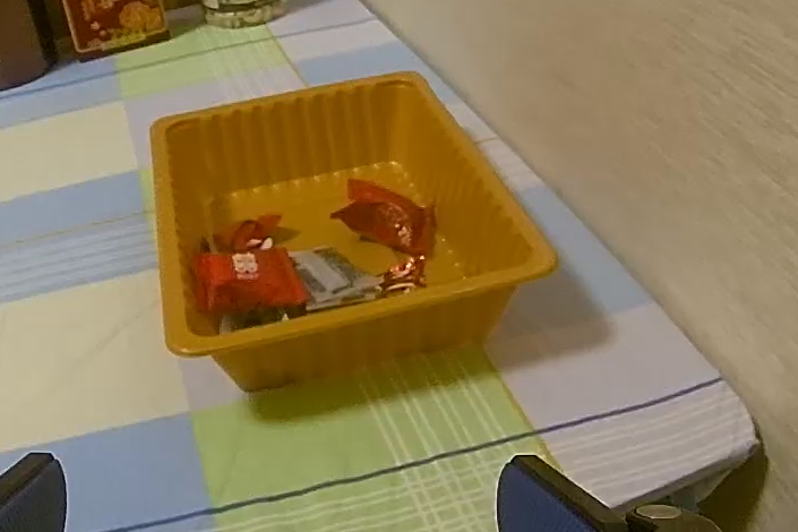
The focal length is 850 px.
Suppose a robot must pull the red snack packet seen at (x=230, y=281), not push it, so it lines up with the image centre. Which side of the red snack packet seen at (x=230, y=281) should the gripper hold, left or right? right
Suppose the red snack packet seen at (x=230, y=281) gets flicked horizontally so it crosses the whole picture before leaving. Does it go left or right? right
